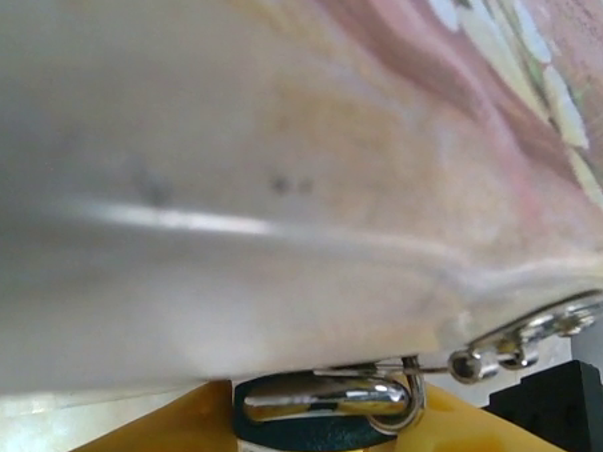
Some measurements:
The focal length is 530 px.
Measured from the camera, is the pink tin box @ (291, 96) farther than the small teal padlock @ (307, 434)? Yes or no?
No.

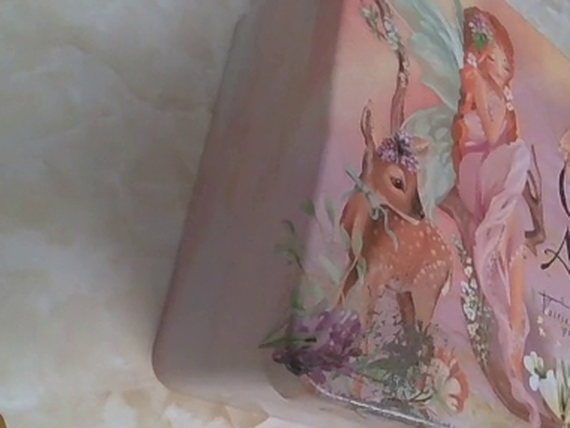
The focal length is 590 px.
Measured from the camera, is the point at (476, 21) farther than the pink tin box @ (304, 163)? Yes or no?
Yes.

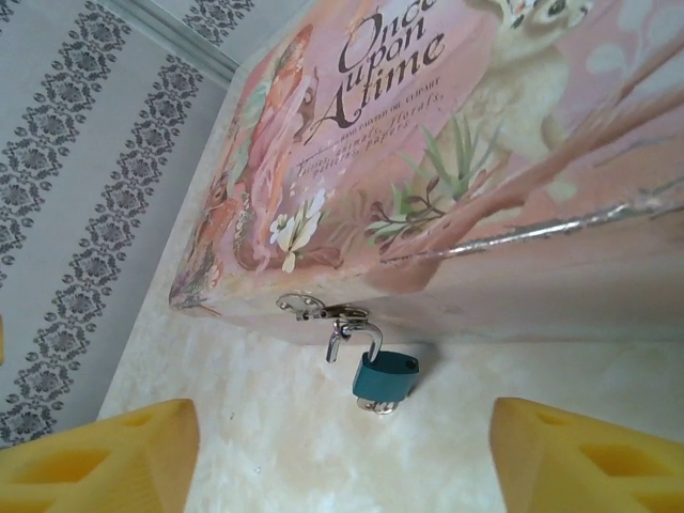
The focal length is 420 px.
Measured from the camera, is the hasp @ (305, 306) farther than the tiny teal padlock @ (385, 374)? Yes or no?
No.

